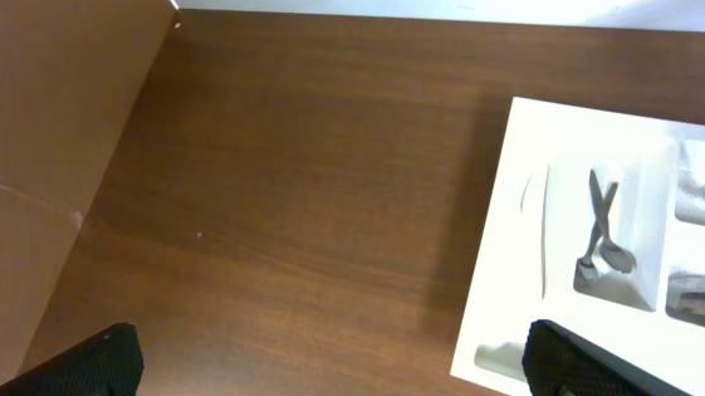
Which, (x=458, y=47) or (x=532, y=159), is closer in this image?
(x=532, y=159)

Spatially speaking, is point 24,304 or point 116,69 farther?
point 116,69

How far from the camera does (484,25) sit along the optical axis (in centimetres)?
61.6

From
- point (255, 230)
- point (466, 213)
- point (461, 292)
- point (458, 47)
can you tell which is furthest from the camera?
point (458, 47)

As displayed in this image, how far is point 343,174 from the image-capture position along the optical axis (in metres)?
0.569

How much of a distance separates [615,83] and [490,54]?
165 millimetres

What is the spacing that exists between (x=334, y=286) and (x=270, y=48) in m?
0.408

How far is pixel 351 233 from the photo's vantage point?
537 mm

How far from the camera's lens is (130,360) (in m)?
0.089

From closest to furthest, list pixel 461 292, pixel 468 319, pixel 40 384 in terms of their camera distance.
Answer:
pixel 40 384
pixel 468 319
pixel 461 292

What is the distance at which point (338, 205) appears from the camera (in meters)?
0.554

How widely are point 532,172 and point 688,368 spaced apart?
0.831 feet

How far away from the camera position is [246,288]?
53.5 centimetres

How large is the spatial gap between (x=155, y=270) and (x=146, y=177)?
0.503 feet

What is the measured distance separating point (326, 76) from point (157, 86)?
0.982ft

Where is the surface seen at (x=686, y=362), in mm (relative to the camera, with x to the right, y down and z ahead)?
(336, 166, 420)

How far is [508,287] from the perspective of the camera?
48.1 centimetres

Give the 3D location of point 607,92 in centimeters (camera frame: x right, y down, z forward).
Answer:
(33.5, -13.9, 54.6)

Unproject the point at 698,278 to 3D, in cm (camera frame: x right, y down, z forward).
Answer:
(37.4, 8.7, 45.1)

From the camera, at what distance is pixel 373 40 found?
641 mm

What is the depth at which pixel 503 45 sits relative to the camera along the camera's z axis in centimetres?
59.8

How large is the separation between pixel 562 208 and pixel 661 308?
0.142m

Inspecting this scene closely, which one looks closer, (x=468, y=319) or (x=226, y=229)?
(x=468, y=319)
